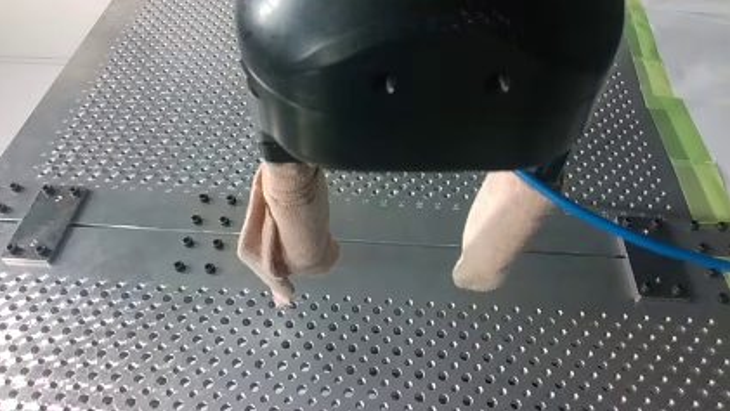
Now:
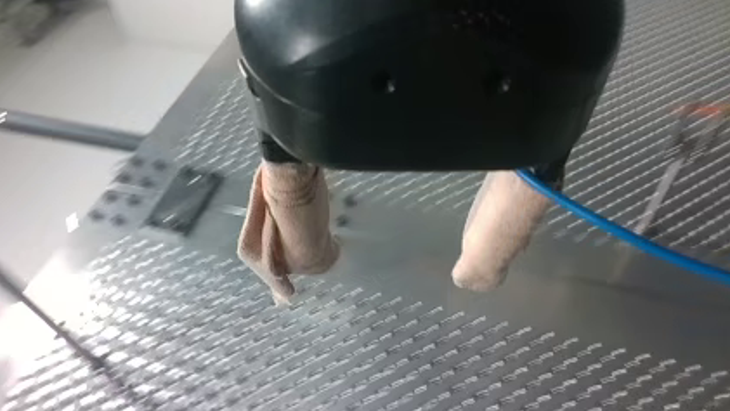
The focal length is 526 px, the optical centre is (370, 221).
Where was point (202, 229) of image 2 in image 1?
[71, 251]
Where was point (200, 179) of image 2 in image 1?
[65, 196]
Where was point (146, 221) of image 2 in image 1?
[5, 250]
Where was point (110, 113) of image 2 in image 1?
out of view
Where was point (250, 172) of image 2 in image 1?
[119, 184]
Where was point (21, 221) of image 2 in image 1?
out of view
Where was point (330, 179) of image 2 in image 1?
[210, 182]
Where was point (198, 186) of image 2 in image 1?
[65, 204]
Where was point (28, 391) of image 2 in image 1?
out of view
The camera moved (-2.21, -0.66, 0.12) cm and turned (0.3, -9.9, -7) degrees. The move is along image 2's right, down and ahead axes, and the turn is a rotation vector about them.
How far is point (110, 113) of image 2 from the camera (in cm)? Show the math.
In image 1: out of view, so can't triangulate
Depth ~ 181.4 cm
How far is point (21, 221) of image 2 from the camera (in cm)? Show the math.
In image 1: out of view, so can't triangulate
Depth ~ 151.7 cm
